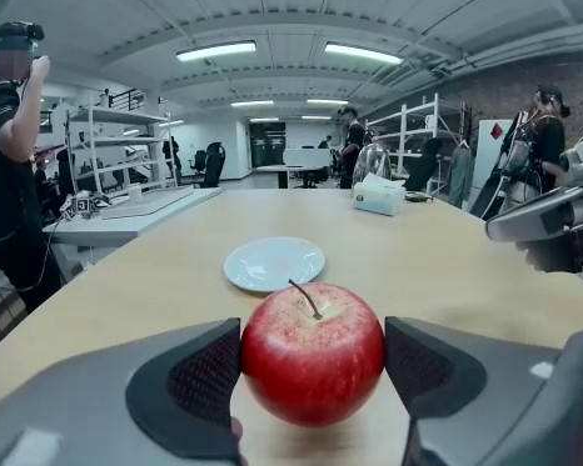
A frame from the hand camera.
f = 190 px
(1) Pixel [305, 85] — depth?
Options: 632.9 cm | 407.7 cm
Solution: 407.7 cm
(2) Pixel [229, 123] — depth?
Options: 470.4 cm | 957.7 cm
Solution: 470.4 cm
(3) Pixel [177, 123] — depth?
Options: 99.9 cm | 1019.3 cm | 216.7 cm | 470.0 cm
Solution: 470.0 cm
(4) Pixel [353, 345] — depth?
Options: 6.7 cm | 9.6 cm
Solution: 6.7 cm
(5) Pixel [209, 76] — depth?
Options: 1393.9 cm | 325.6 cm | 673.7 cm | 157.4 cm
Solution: 325.6 cm
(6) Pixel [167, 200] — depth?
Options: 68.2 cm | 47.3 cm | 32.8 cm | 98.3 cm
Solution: 68.2 cm
